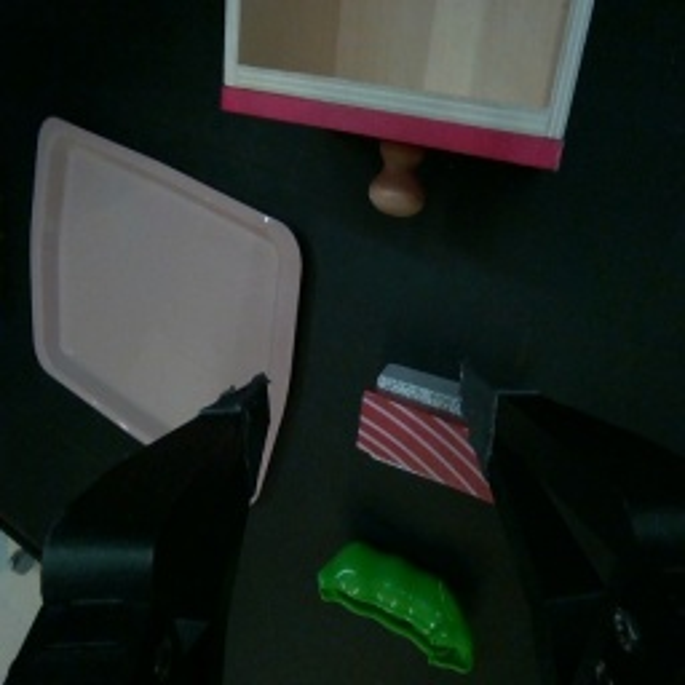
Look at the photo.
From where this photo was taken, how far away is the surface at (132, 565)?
About 7.0 cm
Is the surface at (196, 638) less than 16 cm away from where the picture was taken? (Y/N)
Y
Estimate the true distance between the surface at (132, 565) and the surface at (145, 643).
About 0.9 cm
